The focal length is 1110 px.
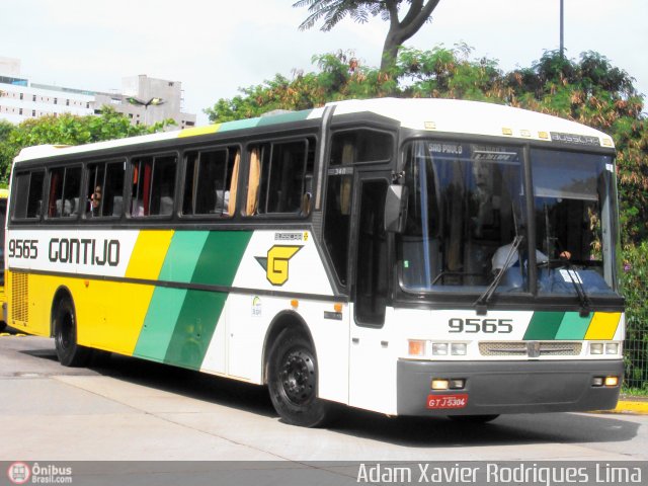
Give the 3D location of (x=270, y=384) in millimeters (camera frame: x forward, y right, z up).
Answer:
(11984, -574, -1526)

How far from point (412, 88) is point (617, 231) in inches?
501

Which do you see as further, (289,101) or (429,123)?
(289,101)

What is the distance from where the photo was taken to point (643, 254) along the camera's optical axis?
623 inches

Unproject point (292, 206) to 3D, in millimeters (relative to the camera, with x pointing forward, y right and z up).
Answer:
(11688, -336, 389)

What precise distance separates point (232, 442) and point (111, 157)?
679cm

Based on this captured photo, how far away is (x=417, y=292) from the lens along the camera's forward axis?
390 inches

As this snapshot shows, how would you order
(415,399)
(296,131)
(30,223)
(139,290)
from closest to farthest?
(415,399) → (296,131) → (139,290) → (30,223)

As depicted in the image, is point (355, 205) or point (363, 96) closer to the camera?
point (355, 205)

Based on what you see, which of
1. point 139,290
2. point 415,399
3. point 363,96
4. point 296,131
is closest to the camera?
point 415,399

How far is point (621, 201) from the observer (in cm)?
2320

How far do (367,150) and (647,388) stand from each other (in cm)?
734

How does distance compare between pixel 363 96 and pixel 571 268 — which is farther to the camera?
pixel 363 96

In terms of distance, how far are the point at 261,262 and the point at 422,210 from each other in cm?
274

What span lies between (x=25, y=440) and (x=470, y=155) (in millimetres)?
4855

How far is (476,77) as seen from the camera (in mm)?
22578

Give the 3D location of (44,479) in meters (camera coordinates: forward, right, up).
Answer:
(8.41, -2.12, -1.79)

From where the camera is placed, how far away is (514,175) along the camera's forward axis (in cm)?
1041

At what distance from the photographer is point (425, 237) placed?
9.98 meters

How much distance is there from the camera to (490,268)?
33.3 feet

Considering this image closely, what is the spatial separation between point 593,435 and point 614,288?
174cm

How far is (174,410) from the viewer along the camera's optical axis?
12.7 metres

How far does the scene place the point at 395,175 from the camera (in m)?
10.1
